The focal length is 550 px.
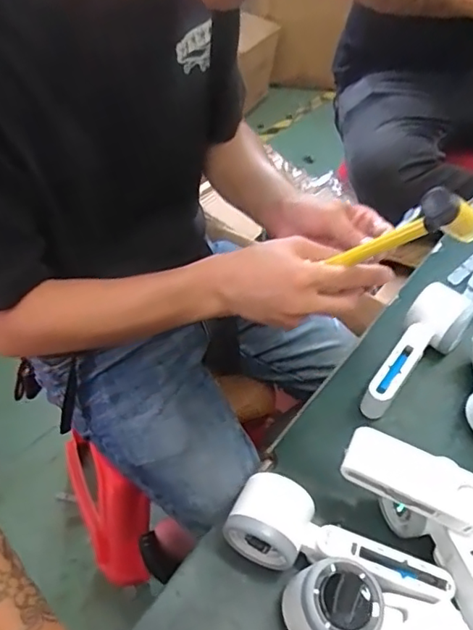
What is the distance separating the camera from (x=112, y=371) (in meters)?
0.709

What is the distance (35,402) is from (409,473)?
3.763ft

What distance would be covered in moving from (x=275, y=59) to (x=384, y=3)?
1522 millimetres

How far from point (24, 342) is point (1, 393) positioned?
3.091ft

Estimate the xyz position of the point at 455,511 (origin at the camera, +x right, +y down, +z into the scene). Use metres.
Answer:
(0.158, 0.143, 0.397)

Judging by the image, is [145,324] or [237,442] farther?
[237,442]

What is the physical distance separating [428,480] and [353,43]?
112.9cm

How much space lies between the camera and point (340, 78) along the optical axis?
132.8cm

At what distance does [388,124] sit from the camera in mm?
1052

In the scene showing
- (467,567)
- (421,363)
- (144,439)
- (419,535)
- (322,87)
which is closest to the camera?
(467,567)

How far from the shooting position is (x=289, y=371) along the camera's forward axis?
2.873ft

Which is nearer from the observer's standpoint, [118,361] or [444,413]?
[444,413]

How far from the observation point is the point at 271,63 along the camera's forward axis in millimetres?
2495

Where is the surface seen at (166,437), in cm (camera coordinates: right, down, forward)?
(-8.9, 15.4, 67.9)

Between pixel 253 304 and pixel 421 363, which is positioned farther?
pixel 421 363

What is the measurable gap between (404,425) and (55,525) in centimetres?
93.5

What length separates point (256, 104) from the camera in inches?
99.89

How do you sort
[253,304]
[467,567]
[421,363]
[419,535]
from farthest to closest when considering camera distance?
[421,363] > [253,304] > [419,535] > [467,567]

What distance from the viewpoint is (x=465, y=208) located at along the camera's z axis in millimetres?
434

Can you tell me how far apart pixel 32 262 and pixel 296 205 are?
0.892ft

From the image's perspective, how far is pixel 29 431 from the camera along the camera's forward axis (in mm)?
1353

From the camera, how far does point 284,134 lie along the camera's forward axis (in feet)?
7.890

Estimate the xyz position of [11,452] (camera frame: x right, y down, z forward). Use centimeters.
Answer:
(-56.4, 34.5, 133.6)
